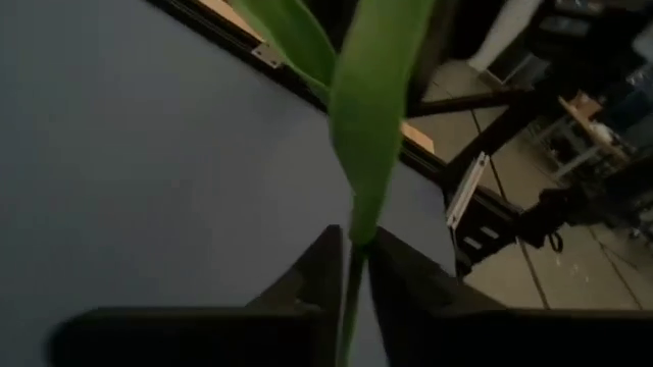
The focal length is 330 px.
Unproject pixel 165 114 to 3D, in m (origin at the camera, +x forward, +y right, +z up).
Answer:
(0.407, -0.202, 0.089)

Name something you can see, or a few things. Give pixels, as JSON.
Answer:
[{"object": "thin stem", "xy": [354, 264]}]

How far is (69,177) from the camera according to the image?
11.57 inches

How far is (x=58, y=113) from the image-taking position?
33.0 centimetres

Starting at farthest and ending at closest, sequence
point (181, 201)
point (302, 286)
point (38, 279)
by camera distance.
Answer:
point (181, 201) > point (38, 279) > point (302, 286)

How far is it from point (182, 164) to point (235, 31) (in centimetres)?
36.5

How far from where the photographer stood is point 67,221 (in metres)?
0.269

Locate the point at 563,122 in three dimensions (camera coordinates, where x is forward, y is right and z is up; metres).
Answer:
(4.758, 3.419, 0.931)

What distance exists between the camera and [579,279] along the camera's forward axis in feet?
9.543

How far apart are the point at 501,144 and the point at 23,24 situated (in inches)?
28.05

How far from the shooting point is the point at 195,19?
1.883ft

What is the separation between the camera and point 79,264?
25.3 centimetres

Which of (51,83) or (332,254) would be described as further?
(51,83)

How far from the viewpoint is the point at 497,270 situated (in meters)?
2.318

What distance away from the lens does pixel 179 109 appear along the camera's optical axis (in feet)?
1.396

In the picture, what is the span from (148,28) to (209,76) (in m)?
0.122

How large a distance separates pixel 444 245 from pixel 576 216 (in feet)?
1.120

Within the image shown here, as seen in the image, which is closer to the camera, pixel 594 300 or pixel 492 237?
pixel 492 237
